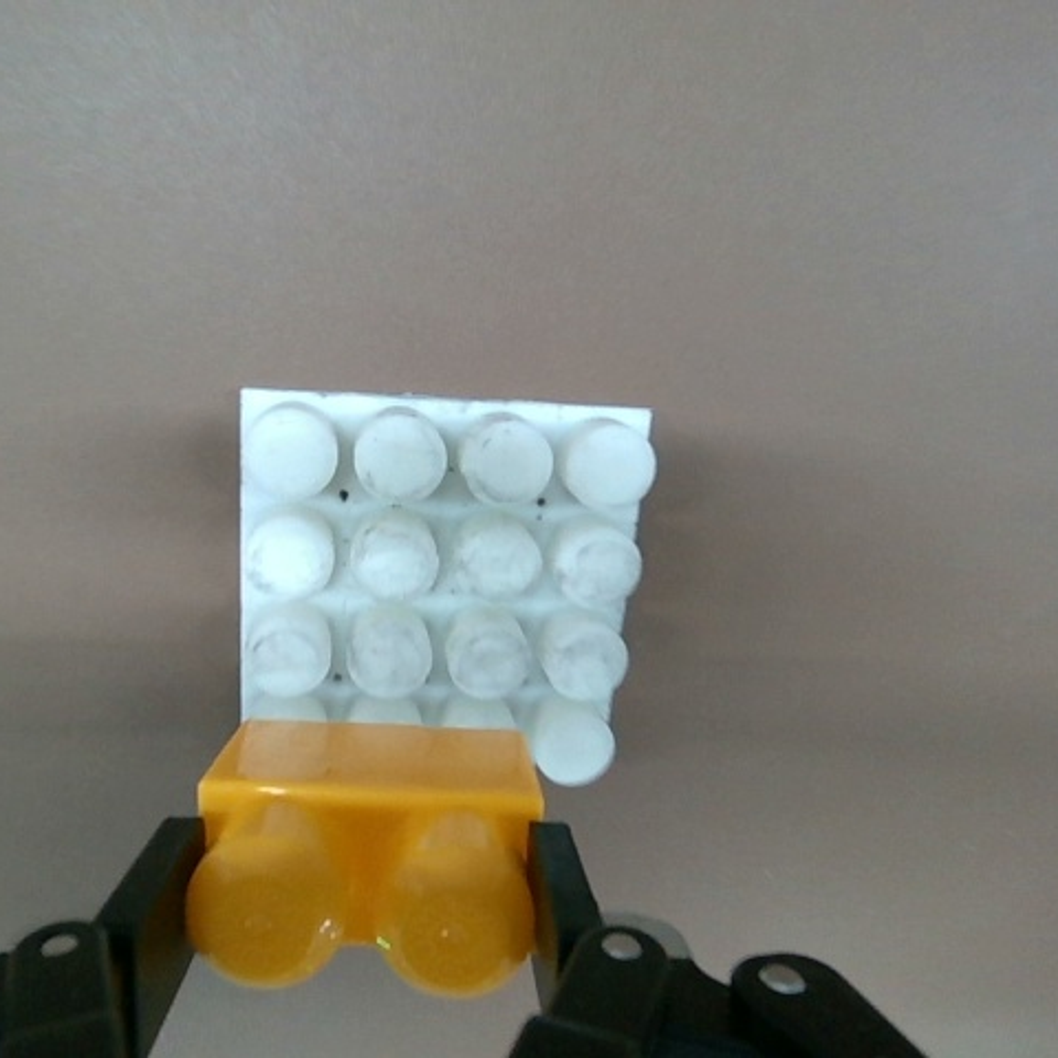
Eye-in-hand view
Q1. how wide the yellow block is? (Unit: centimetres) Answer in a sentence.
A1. It's about 5.3 centimeters across.

